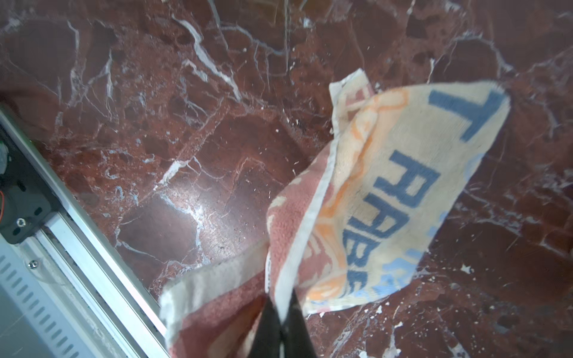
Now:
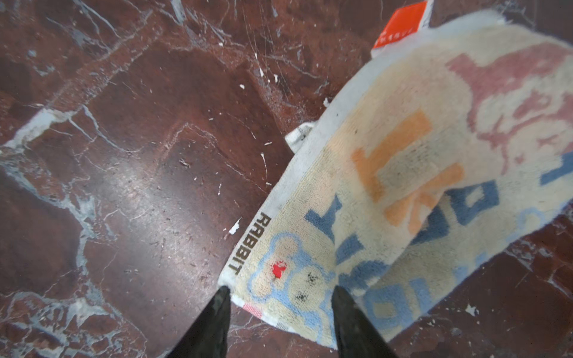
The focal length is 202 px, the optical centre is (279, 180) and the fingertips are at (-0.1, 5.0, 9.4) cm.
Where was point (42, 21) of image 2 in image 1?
[171, 116]
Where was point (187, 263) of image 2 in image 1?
[254, 241]
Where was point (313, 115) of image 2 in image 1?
[323, 140]
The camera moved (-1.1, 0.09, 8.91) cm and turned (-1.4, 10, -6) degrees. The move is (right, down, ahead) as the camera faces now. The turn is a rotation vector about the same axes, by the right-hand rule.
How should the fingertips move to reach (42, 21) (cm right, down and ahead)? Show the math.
Match in image 1: (171, 116)
Lens distortion: small
Corrected for the turn = (171, 116) rotated by (1.4, -10, 6) degrees = (128, 88)
Shift in x = 128 − 42 = 86 px
Pixels from centre = 128 − 279 = -151 px
Depth = (focal length × move right − pixels from centre × move ahead) / shift = (202 × (-1.1) − (-151) × 8.91) / 86 = (-222.2 − (-1345.41)) / 86 = 1123.21 / 86 = 13.1 cm
Right of the camera ≈ -15.3 cm
Down from the camera ≈ -9.7 cm
From the fingertips = (right, down, depth) − fingertips = (-15.3, -9.7, 13.1) − (-0.1, 5.0, 9.4) = (-15.2, -14.7, 3.7) cm
Between the fingers? no
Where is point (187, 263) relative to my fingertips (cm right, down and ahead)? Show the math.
Match in image 1: (254, 241)
Lens distortion: small
Corrected for the turn = (254, 241) rotated by (1.4, -10, 6) degrees = (211, 233)
Shift in y = 233 − 263 = -30 px
Pixels from centre = 233 − 180 = 53 px
Depth = (focal length × move down − pixels from centre × move ahead) / shift = (202 × 0.09 − 53 × 8.91) / (-30) = (18.18 − 472.23) / (-30) = -454.05 / (-30) = 15.1 cm
Right of the camera ≈ -6.8 cm
Down from the camera ≈ 5.8 cm
From the fingertips = (right, down, depth) − fingertips = (-6.8, 5.8, 15.1) − (-0.1, 5.0, 9.4) = (-6.7, 0.8, 5.7) cm
Between the fingers? no
